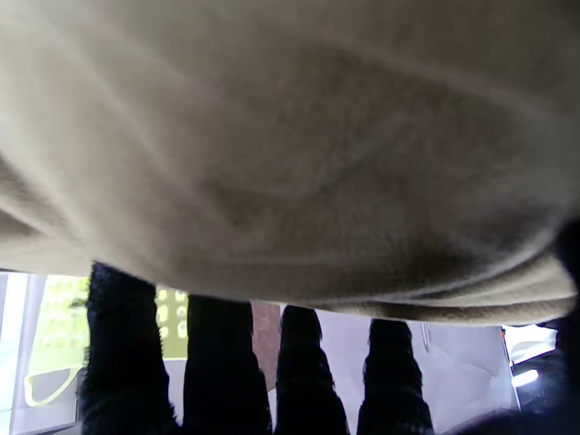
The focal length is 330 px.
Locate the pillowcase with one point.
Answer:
(293, 151)

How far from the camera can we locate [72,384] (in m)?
0.505

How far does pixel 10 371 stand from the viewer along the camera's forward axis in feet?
1.565

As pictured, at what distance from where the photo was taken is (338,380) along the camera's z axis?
0.747 m

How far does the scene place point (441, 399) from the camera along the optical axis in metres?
0.898

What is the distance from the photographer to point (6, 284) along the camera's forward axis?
0.504 m

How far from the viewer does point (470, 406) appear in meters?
0.947

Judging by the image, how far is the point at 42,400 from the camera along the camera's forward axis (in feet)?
1.588
